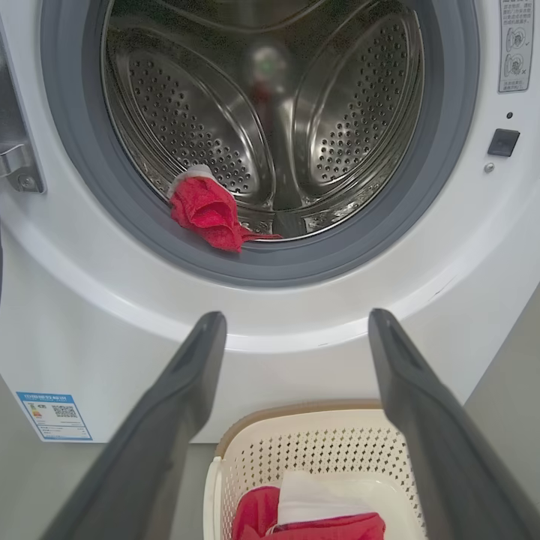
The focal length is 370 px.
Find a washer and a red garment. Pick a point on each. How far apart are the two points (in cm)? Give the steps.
Washer: at (404, 126), depth: about 30.2 cm
Red garment: at (204, 203), depth: about 34.0 cm
Offset in the image plane: about 18.3 cm
Depth offset = 34.0 - 30.2 = 3.8 cm
Straight-line distance = sqrt(offset in the image plane^2 + depth offset^2) = sqrt(18.3^2 + 3.8^2) = 18.7 cm
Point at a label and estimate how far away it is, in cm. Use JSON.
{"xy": [51, 407], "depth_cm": 43.6}
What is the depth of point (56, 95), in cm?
26.1
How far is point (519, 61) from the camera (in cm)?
25.7
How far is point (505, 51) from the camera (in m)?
0.254
